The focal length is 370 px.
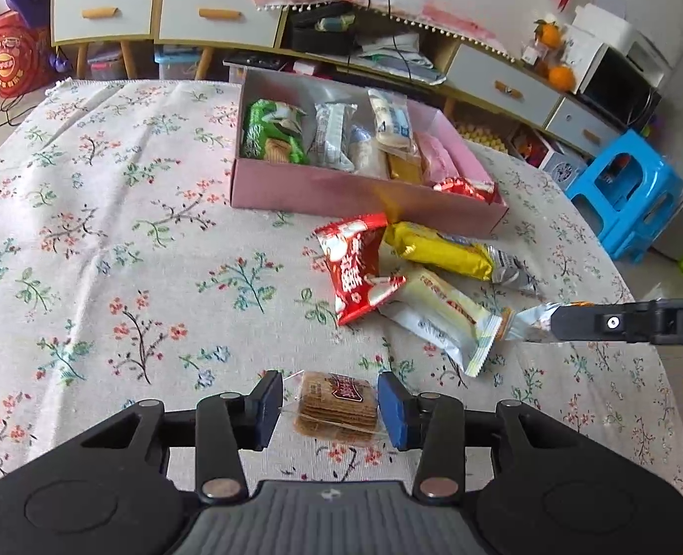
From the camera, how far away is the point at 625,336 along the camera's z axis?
12.8cm

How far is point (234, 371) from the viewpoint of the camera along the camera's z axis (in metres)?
0.195

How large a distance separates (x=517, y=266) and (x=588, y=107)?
132.6 cm

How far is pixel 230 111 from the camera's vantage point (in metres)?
0.370

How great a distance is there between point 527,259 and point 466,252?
0.142 metres

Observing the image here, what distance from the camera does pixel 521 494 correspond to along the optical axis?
5.3cm

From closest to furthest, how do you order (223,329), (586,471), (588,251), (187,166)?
(586,471), (223,329), (187,166), (588,251)

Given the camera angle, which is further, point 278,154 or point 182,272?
point 278,154

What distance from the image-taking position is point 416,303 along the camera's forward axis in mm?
249

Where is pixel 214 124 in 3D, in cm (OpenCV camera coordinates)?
(-13.1, -16.2, 34.7)

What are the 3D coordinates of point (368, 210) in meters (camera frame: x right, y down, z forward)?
(0.022, -0.055, 0.301)

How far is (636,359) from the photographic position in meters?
0.322

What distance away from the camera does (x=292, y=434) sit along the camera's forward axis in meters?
0.182

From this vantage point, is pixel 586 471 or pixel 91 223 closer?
pixel 586 471

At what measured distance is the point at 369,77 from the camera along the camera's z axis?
104.9 centimetres

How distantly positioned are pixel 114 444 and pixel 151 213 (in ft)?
0.716

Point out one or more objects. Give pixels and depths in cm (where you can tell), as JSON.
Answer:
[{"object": "pink box", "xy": [363, 194], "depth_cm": 28.6}, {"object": "table", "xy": [85, 254], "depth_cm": 20.8}, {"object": "red pack", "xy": [357, 267], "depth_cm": 23.5}, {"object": "blue stool", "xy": [630, 194]}, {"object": "clear-wrapped brown cracker pack", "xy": [337, 406]}, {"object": "pale yellow pack", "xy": [445, 315], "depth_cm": 24.8}]

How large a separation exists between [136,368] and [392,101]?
379mm
